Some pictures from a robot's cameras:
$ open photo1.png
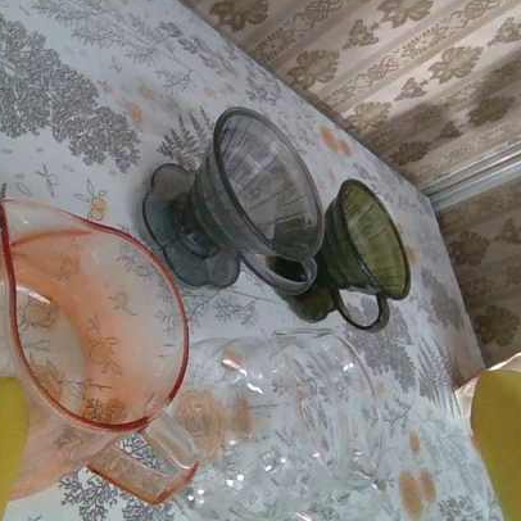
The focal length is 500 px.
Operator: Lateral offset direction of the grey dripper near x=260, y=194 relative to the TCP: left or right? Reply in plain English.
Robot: The side of the gripper that the grey dripper near x=260, y=194 is on is the right.
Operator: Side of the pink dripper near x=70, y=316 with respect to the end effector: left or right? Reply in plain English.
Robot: Relative to my fingers, the pink dripper near x=70, y=316 is on my left.
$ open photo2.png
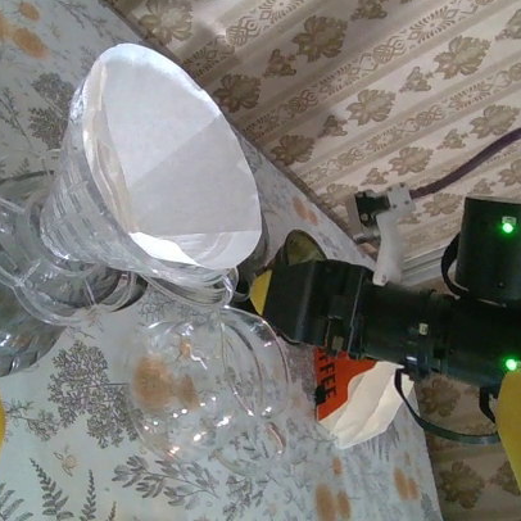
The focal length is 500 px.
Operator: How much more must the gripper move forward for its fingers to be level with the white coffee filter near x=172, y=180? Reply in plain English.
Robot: Along the gripper's pointing direction, the white coffee filter near x=172, y=180 lies ahead of the fingertips by 7 inches.
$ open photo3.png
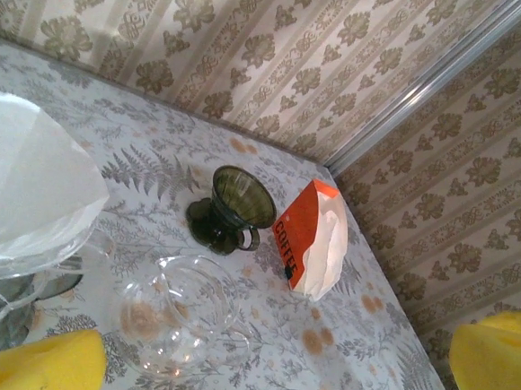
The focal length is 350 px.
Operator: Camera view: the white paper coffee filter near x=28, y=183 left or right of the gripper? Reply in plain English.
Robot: To center on the white paper coffee filter near x=28, y=183, the arm must translate left.
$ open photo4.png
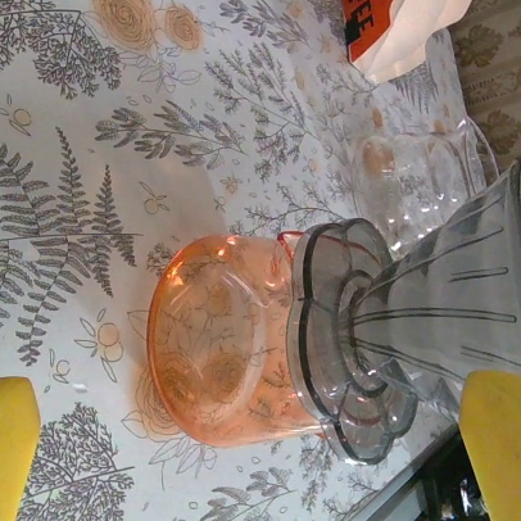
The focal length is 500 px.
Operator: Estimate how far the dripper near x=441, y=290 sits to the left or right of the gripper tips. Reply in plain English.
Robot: Taken left-right from the claw, the dripper near x=441, y=290 is located 2 inches right.
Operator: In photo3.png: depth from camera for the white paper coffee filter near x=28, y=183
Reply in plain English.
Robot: The white paper coffee filter near x=28, y=183 lies at roughly 8 inches from the camera.
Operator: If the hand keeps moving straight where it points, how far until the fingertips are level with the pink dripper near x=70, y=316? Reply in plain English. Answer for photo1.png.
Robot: The remaining forward travel before the fingers are even with the pink dripper near x=70, y=316 is 6 inches.
